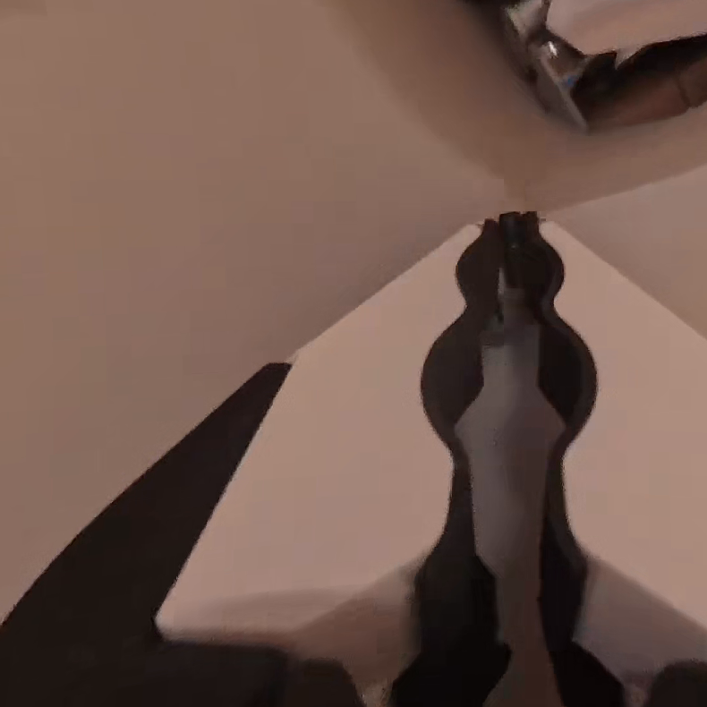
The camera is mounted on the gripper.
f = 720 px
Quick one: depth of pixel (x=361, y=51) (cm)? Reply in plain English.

The distance between the lens and pixel (x=361, y=51) is 15.6 cm.

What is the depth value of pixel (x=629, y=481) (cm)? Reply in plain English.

Relative to the camera, pixel (x=629, y=481) sits at a depth of 7.4 cm.

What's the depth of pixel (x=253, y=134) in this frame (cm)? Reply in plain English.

Pixel (x=253, y=134) has a depth from the camera of 16.2 cm.

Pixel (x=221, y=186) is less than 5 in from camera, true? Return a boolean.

false

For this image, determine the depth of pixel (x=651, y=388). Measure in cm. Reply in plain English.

Pixel (x=651, y=388) lies at roughly 8.5 cm from the camera.

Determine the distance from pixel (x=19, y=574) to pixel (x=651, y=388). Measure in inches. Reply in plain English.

distance from pixel (x=19, y=574) to pixel (x=651, y=388) is roughly 5.8 in

